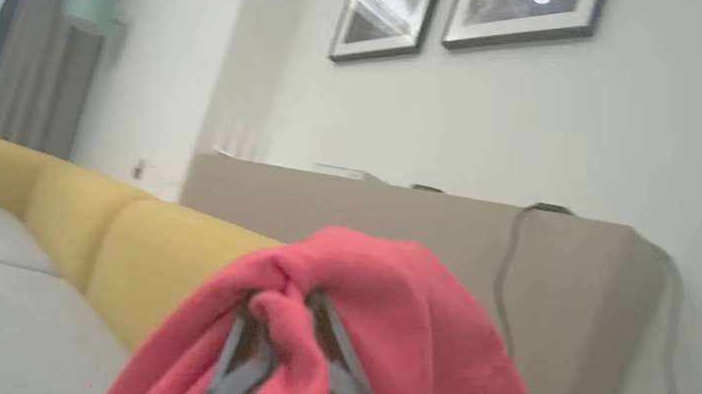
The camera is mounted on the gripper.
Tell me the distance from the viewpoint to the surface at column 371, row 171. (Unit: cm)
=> It's roughly 147.5 centimeters from the lens.
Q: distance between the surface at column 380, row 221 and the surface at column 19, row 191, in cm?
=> Around 182.1 centimeters, point to point.
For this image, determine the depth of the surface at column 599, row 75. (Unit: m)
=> Close to 1.146 meters.
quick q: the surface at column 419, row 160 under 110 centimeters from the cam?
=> No
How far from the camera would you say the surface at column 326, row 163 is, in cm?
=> It's 161.6 centimeters away.
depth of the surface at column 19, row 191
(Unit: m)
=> I'd say 2.009 meters.
